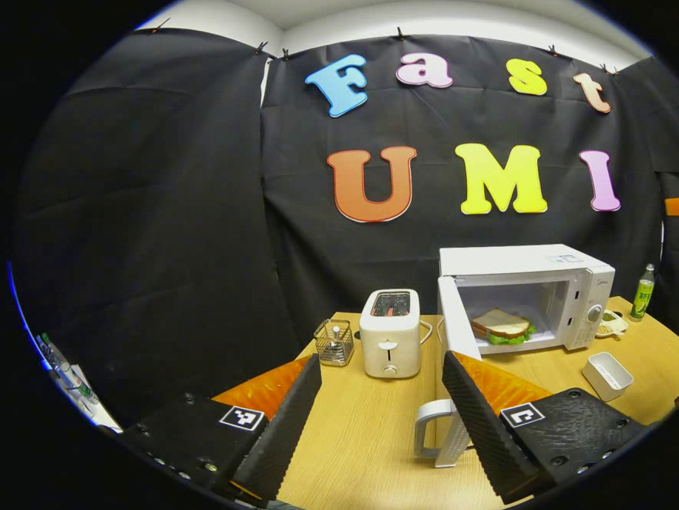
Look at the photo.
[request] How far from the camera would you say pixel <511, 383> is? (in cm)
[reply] 8.3 centimeters
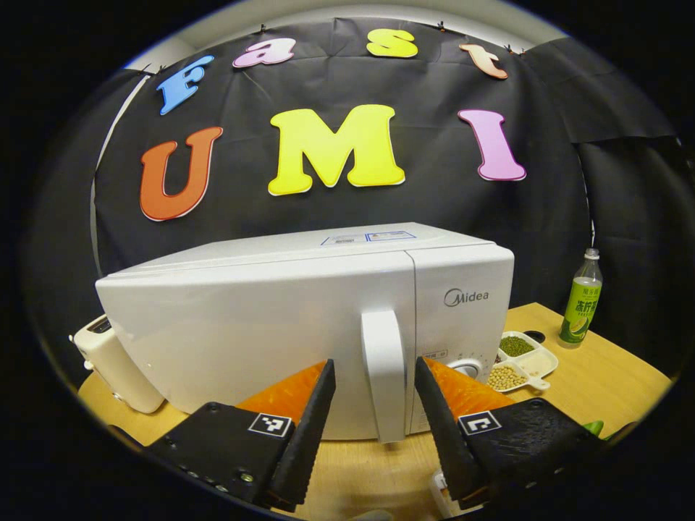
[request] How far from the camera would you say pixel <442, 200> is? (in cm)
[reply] 53.4 centimeters
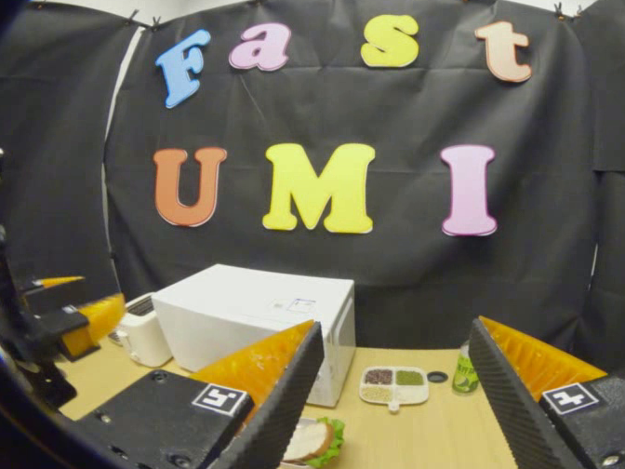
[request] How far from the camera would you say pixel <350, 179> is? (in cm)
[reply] 90.1 centimeters
